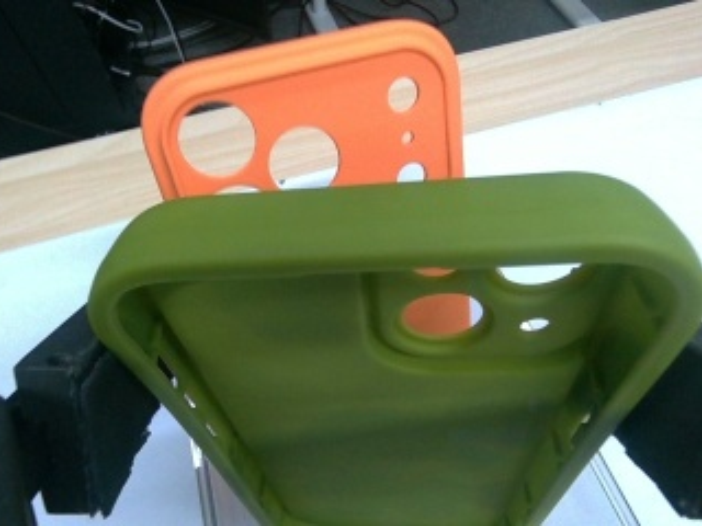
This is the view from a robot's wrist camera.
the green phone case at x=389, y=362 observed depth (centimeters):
8
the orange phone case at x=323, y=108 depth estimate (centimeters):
11
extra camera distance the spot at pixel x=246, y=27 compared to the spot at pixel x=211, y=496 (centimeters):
110
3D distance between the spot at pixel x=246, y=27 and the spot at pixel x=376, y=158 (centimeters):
136
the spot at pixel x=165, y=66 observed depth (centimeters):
135
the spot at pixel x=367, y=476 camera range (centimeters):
11
